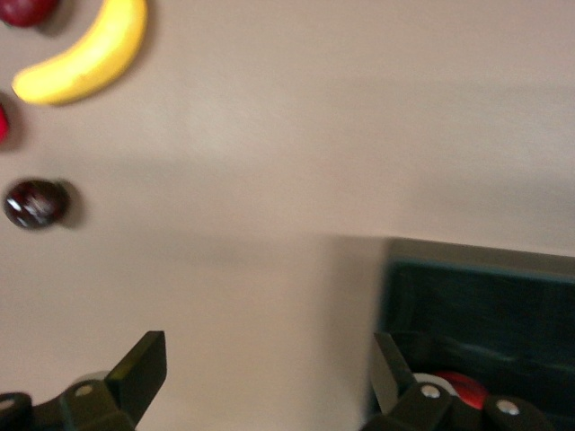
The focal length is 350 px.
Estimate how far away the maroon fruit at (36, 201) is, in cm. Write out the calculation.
Real span ≈ 5.4 cm
Edge pixels: (36, 180), (36, 228)
Span in the image = 228 - 180 = 48 px
Depth = focal length * real span / span in the image = 350 * 5.4 / 48 = 39.4 cm
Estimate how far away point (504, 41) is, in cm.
29.9
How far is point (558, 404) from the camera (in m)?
0.344
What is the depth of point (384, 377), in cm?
13.0
